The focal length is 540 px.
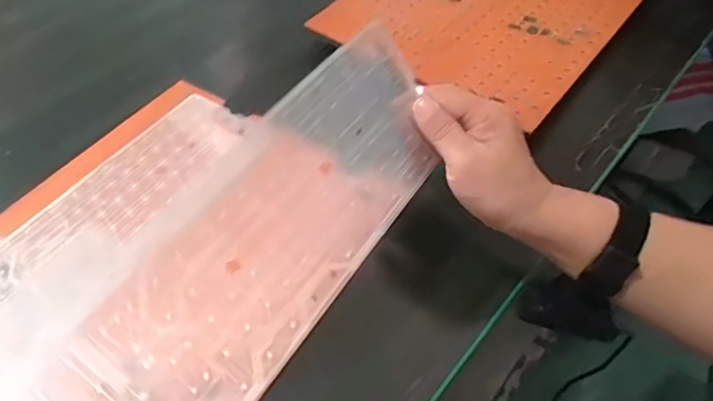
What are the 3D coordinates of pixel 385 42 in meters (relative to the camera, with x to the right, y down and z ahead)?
(0.019, -0.111, 0.386)

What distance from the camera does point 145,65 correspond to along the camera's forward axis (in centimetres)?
262.9

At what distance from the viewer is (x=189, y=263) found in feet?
1.00

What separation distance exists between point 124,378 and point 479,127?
11.02 inches

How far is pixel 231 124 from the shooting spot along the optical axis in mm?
523

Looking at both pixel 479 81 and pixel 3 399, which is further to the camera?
pixel 479 81

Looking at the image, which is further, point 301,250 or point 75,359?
point 301,250

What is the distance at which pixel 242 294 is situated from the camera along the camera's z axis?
313 millimetres

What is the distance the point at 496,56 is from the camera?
0.58m

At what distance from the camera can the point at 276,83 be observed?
3.586ft

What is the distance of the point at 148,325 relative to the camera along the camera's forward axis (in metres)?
0.28

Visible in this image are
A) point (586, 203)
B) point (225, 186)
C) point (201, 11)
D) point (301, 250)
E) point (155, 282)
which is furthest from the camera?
point (201, 11)

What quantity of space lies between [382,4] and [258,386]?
1.585 feet

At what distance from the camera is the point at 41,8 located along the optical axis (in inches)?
92.14

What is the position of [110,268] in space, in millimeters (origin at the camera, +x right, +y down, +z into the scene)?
(-196, 54, 414)

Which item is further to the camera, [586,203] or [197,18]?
[197,18]

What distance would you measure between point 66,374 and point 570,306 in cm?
34.3

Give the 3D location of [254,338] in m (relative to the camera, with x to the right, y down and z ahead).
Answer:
(-0.059, 0.079, 0.302)

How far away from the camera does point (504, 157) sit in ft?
1.24

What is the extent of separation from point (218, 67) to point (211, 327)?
2427mm

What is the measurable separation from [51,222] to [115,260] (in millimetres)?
70

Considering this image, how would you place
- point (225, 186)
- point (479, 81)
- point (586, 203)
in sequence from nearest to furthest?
point (586, 203) → point (225, 186) → point (479, 81)

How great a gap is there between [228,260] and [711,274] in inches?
12.50
